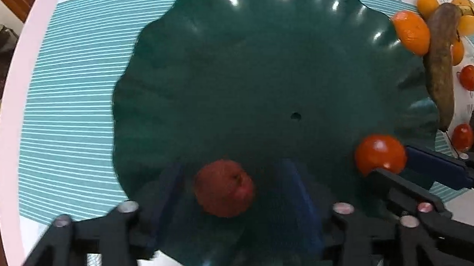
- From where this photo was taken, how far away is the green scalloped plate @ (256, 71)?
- approximately 0.165 m
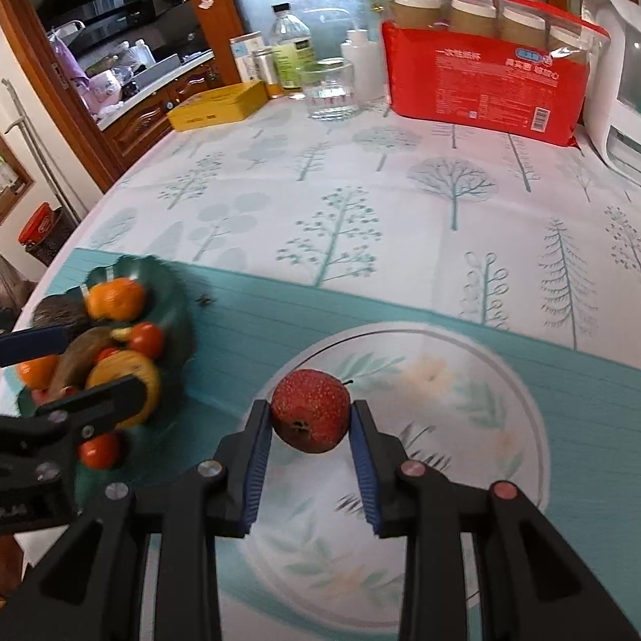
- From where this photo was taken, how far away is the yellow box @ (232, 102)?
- approximately 0.424 m
